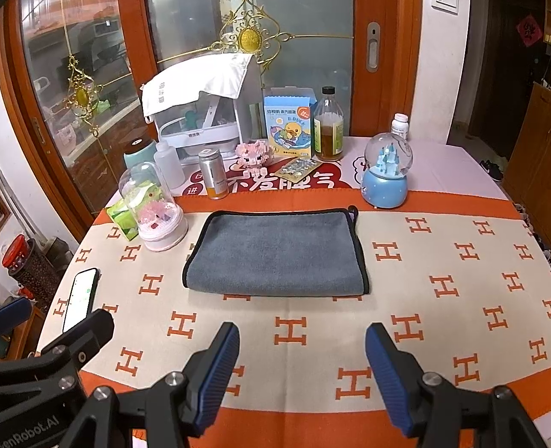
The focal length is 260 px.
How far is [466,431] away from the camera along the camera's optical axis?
19.1cm

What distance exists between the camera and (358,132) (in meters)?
0.804

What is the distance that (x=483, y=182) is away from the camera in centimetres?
57.2

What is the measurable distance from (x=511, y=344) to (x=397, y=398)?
40.7 cm

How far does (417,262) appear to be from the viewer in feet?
1.333

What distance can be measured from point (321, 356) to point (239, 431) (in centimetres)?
15.2

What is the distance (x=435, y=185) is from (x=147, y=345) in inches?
27.86

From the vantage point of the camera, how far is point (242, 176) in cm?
66.6

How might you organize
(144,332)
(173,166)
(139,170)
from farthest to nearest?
1. (173,166)
2. (139,170)
3. (144,332)

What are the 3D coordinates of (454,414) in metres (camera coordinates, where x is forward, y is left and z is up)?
(0.049, -0.053, -0.056)

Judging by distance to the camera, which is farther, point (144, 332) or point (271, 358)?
point (144, 332)

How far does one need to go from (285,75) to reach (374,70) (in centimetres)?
26.8

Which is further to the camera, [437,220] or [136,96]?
[136,96]

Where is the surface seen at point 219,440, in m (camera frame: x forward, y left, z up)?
(0.242, 0.080, -0.267)

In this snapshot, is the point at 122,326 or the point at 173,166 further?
the point at 173,166

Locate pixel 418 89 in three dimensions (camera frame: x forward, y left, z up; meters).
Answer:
(0.645, -0.420, 0.435)

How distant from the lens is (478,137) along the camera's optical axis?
2.520 metres

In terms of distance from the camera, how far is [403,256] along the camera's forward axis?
1.384 feet

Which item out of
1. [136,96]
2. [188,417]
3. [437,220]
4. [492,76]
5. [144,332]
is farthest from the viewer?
[492,76]

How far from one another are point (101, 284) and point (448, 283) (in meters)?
0.673

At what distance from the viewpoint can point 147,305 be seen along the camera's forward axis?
40.8 centimetres

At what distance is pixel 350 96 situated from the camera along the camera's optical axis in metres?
0.741

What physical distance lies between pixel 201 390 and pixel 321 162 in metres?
0.648
